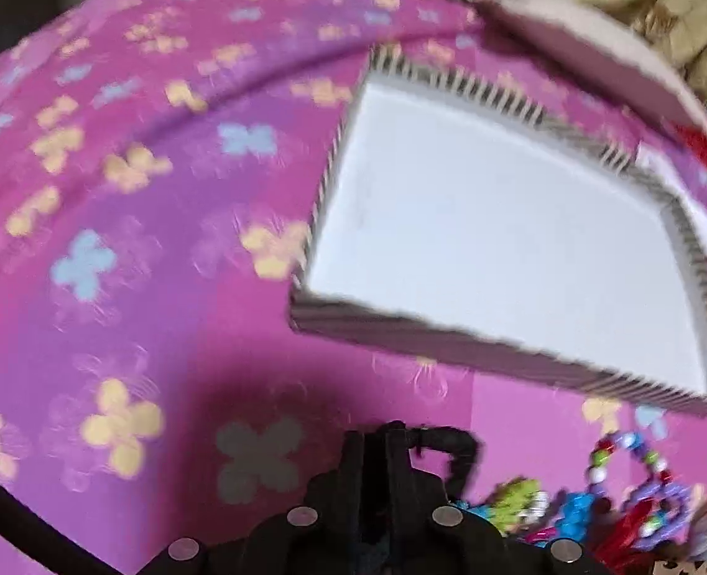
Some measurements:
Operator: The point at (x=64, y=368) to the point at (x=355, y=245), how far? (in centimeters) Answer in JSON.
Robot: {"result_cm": 15.9}
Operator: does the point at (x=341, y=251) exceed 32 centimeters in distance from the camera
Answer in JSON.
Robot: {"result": false}
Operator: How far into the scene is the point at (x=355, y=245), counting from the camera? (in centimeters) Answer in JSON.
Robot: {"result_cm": 20.0}
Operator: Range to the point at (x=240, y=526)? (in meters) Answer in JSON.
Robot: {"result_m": 0.125}
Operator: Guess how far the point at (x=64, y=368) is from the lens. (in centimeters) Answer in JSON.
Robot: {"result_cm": 13.9}
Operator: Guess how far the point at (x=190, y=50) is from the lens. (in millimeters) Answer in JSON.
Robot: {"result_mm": 289}
